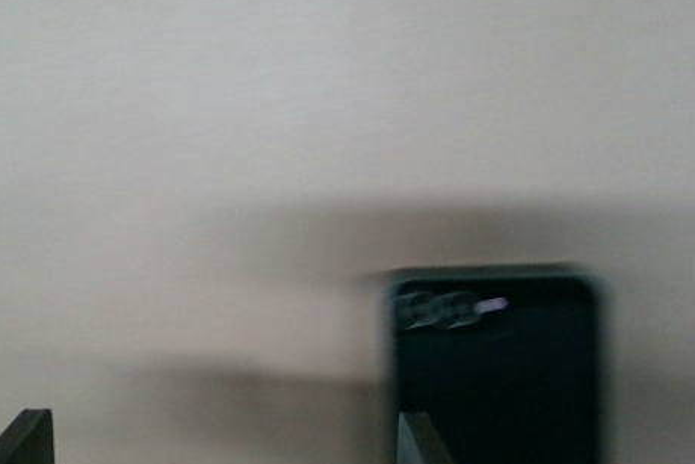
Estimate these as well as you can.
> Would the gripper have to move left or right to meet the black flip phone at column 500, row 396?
right
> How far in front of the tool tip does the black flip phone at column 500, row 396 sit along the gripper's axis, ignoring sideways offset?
2.2cm
